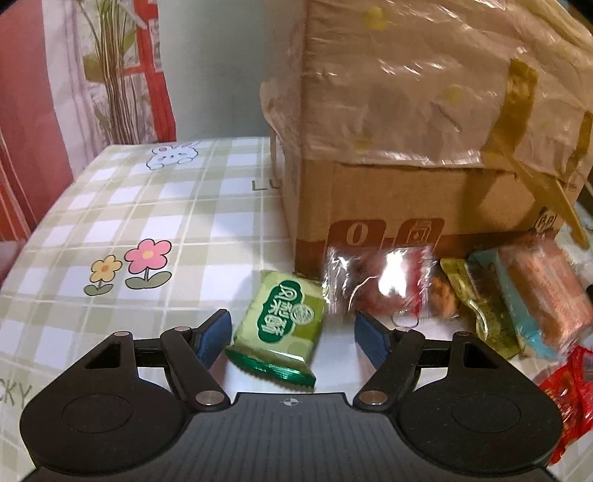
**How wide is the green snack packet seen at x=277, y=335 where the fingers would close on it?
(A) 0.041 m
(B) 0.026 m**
(A)

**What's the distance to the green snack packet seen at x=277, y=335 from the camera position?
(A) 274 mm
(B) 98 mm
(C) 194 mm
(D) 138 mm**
(D)

